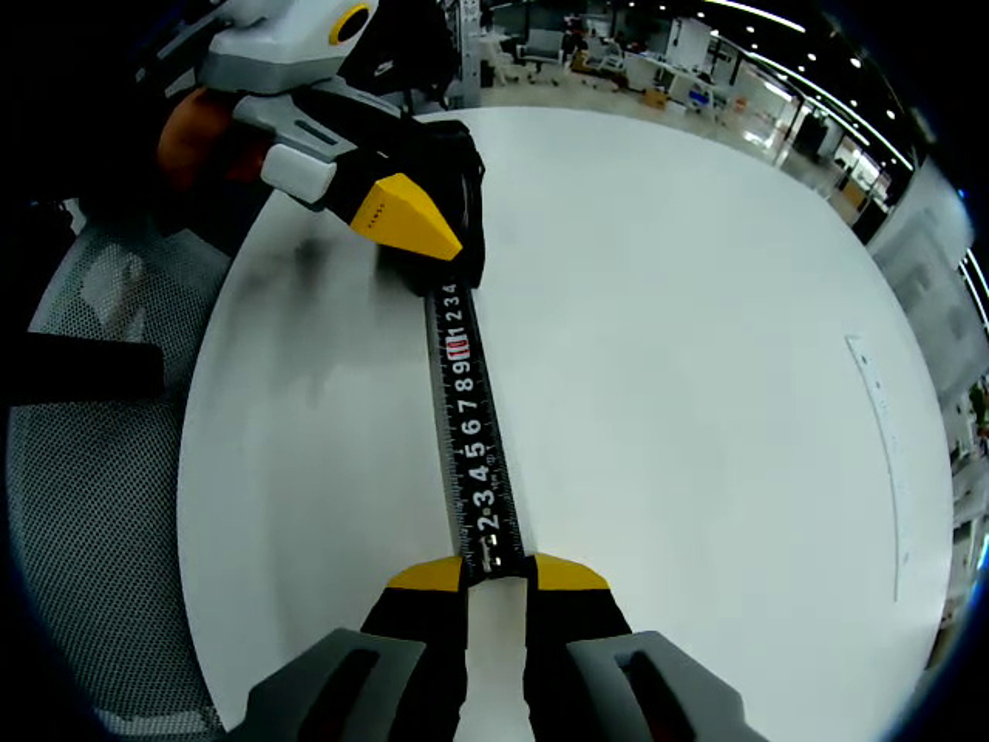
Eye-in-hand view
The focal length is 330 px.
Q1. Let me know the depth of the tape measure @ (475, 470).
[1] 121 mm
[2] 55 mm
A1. 1

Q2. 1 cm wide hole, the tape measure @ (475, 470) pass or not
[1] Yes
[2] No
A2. 2

